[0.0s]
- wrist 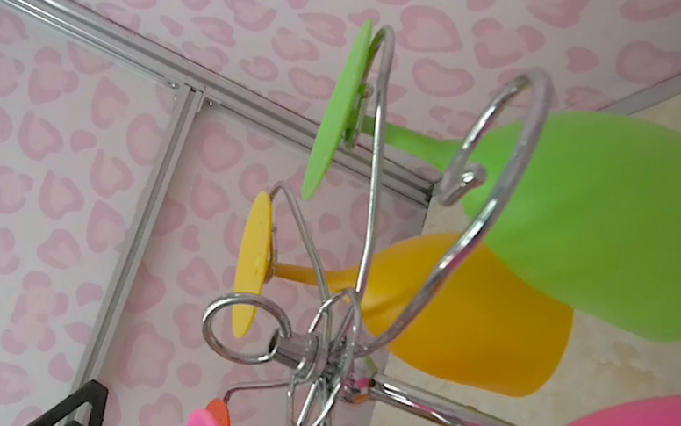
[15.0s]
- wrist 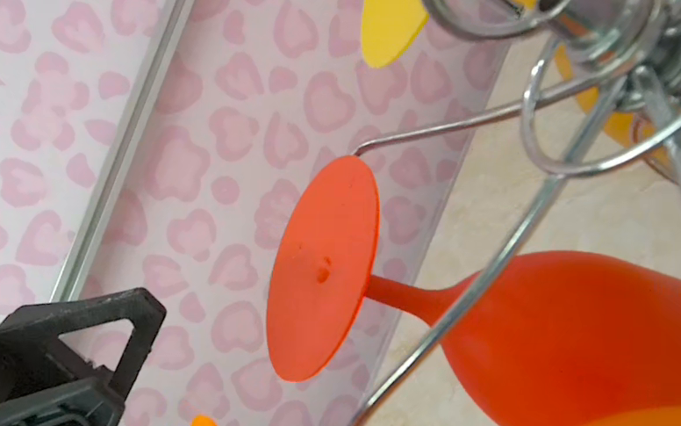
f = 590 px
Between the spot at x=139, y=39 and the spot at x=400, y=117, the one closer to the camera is the spot at x=139, y=39.
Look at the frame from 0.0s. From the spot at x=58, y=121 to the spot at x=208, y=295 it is 317 millimetres.
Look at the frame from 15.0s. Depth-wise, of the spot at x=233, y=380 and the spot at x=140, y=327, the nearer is the spot at x=140, y=327.
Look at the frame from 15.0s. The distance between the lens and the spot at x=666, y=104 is 125 millimetres.
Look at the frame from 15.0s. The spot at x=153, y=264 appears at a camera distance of 712 millimetres.
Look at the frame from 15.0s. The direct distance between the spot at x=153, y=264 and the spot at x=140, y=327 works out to 512 millimetres.
